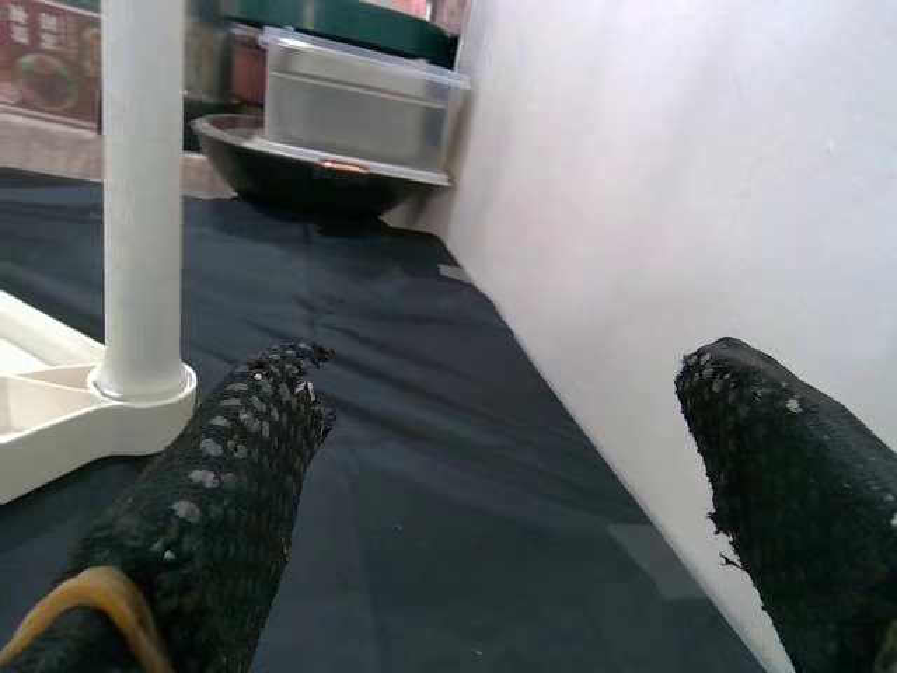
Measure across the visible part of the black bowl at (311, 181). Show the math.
Real size ≈ 30.5 cm
Edges: (197, 136), (386, 212)
Size in the image = √((386 - 197)² + (212 - 136)²) = 204 px
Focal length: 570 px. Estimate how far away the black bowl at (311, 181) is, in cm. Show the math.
Depth = focal length · real size / size in the image = 570 · 30.5 / 204 = 85.2 cm
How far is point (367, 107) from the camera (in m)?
0.808
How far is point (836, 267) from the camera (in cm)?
30.0
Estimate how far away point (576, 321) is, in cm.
51.4
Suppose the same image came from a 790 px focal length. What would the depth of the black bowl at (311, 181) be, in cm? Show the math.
Depth = focal length · real size / size in the image = 790 · 30.5 / 204 = 118.1 cm
